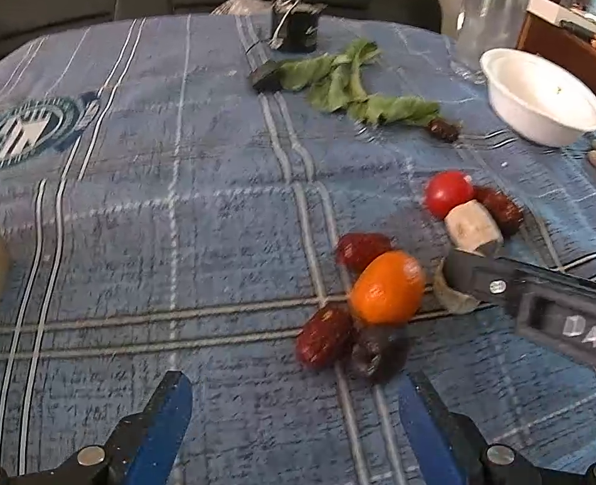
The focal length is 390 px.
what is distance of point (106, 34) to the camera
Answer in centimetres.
45.2 centimeters

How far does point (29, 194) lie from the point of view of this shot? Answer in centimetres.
19.5 centimeters

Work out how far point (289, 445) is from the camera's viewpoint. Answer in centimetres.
13.6 centimeters

